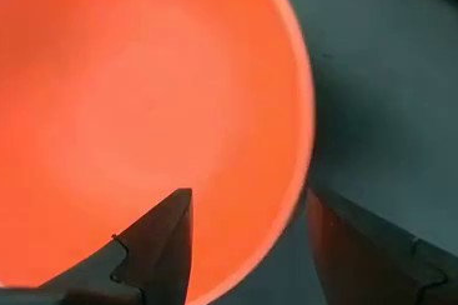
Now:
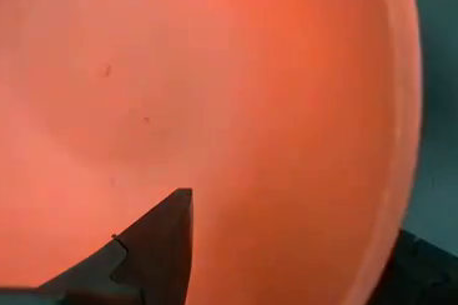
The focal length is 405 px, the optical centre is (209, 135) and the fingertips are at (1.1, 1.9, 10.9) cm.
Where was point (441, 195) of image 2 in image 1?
[376, 200]
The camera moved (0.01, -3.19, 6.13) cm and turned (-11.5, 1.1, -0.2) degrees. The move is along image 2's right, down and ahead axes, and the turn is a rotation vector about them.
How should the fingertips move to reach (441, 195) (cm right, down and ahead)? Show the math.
In image 1: (376, 200)
Lens distortion: small
Corrected for the turn = (376, 200) rotated by (11.5, -1.1, 0.2) degrees = (365, 119)
Parallax in x = 365 - 441 = -76 px
Pixels from centre = 365 - 209 = 156 px
Depth = (focal length · move right - pixels from centre · move ahead) / parallax = (405 · 0.01 - 156 · 6.13) / (-76) = (4.05 - 956.28) / (-76) = -952.23 / (-76) = 12.5 cm
Right of the camera = (x - centre x) · depth / focal length = (441 - 209) · 12.5 / 405 = 7.2 cm
Down from the camera = (y - centre y) · depth / focal length = (195 - 135) · 12.5 / 405 = 1.9 cm
From the fingertips = (right, down, depth) - fingertips = (7.2, 1.9, 12.5) - (1.1, 1.9, 10.9) = (6.1, 0.0, 1.6) cm
Between the fingers? no
